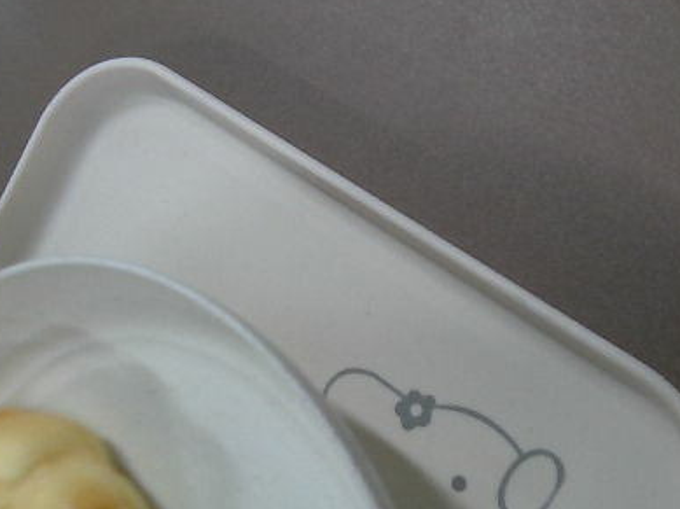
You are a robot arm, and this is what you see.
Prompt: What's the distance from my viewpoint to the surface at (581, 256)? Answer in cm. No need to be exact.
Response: ~18 cm

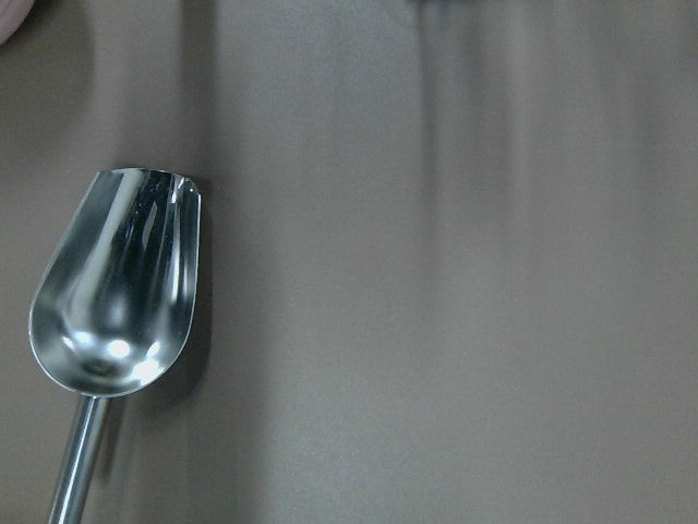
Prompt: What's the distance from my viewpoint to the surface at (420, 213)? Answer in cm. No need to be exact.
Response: ~30 cm

